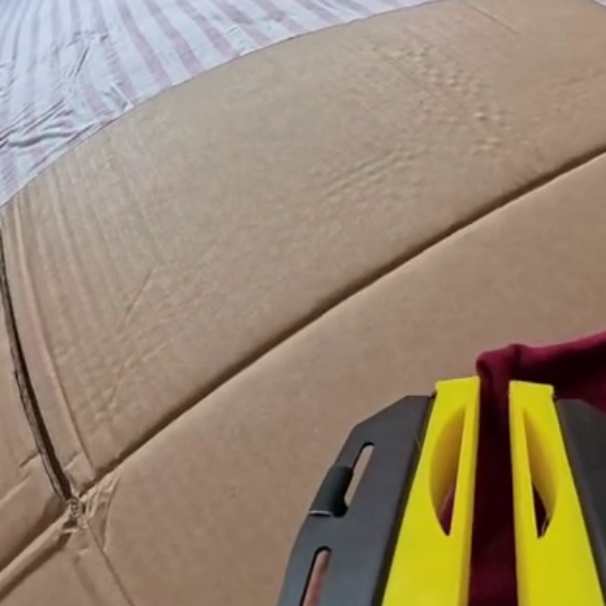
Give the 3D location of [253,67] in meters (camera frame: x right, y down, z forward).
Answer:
(-0.062, -0.222, 0.409)

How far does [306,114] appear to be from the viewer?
0.36m

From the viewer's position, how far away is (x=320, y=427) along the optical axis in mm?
226

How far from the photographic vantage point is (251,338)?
0.855 ft

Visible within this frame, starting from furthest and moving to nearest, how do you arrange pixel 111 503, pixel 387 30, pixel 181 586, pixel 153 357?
1. pixel 387 30
2. pixel 153 357
3. pixel 111 503
4. pixel 181 586

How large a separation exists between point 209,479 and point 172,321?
98 mm

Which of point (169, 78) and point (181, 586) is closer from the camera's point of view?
point (181, 586)

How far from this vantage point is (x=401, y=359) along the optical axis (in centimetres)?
23.6

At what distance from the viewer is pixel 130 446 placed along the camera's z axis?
244mm

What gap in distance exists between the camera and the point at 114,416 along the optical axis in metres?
0.25

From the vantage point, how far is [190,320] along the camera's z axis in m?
0.28

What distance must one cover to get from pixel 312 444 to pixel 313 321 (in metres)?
0.07

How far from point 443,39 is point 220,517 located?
45.6 centimetres

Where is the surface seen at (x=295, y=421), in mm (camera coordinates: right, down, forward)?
(-6, 61, 230)

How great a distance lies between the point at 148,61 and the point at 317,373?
498 millimetres

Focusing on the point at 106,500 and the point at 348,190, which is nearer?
the point at 106,500

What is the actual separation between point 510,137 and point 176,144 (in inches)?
10.51

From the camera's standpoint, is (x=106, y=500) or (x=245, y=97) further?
(x=245, y=97)

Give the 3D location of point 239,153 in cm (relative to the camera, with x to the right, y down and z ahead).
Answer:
(-5.4, -11.3, 34.3)

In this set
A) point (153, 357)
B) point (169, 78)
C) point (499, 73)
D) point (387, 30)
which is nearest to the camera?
point (153, 357)

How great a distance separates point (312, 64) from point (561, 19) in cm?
32.0

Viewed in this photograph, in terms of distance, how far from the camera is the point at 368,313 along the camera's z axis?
0.25 metres

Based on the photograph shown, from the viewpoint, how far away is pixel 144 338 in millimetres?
275
